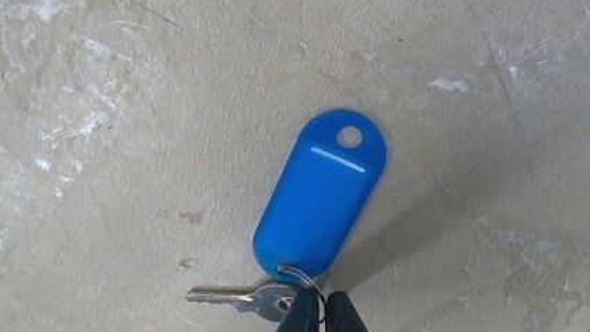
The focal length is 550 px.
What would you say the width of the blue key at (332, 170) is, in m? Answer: Approx. 0.022 metres.
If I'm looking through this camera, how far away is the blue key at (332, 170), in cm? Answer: Approx. 13.0 centimetres.
